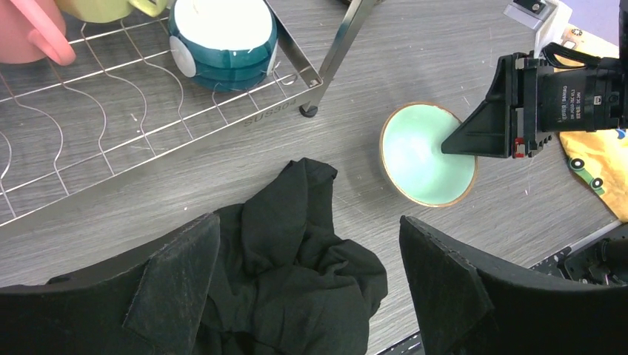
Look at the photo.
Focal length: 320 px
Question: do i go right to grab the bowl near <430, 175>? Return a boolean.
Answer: True

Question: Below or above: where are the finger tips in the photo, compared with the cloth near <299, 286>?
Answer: Above

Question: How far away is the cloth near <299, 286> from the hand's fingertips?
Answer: About 12.4 cm

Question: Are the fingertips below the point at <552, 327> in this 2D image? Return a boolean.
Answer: False

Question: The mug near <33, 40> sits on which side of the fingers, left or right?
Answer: Left

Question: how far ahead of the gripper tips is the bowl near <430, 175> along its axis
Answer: About 16.5 cm

